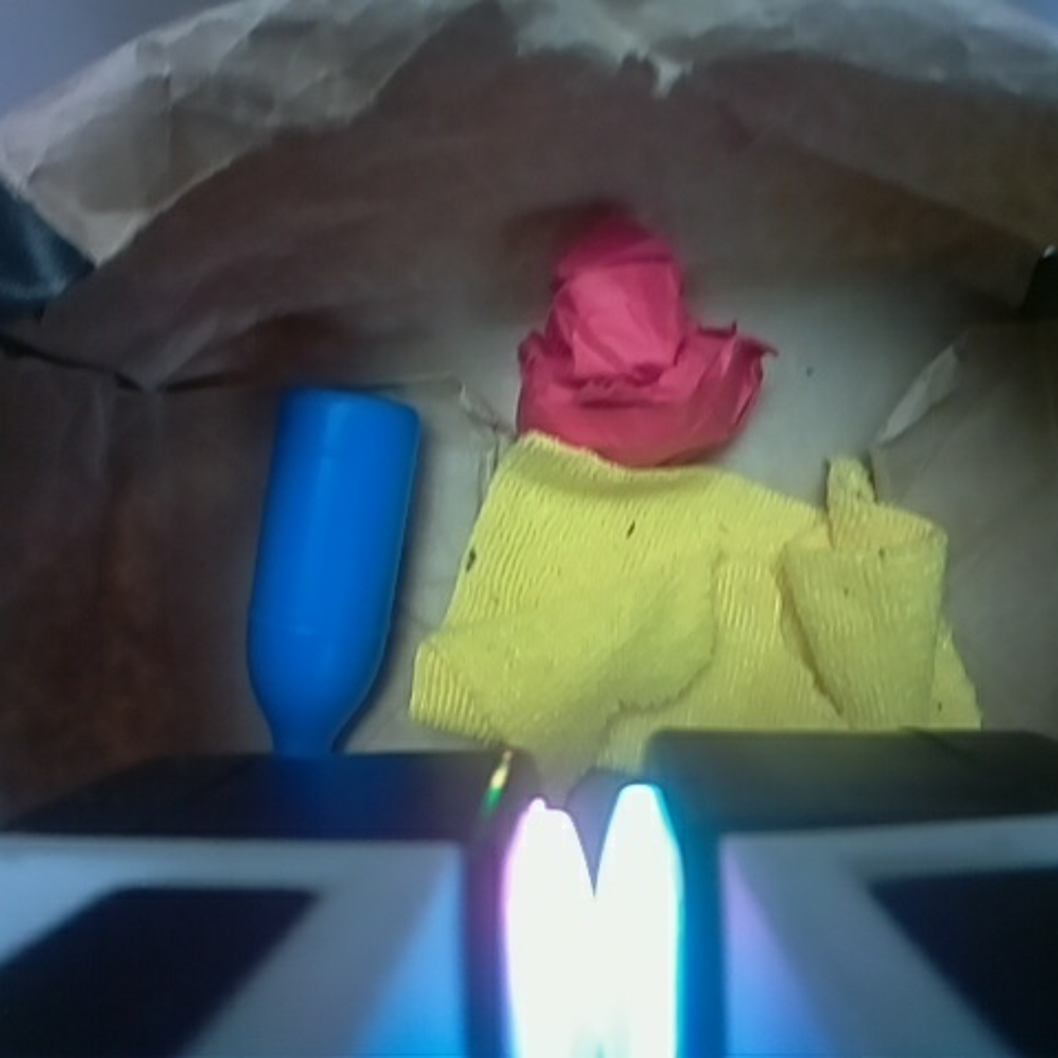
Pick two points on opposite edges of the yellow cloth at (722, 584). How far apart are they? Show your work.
Physical span ≈ 12.5 cm
Endpoints: (439, 629), (945, 550)
Span in the image = √((945 − 439)² + (629 − 550)²) = 512 px
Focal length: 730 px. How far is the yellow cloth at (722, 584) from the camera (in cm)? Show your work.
Depth = focal length × physical span / span in the image = 730 × 12.5 / 512 = 17.8 cm
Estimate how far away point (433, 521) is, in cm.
20.1
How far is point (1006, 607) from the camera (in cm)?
19.1
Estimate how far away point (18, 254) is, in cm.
9.2
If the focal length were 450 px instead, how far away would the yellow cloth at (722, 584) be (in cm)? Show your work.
Depth = focal length × physical span / span in the image = 450 × 12.5 / 512 = 11.0 cm
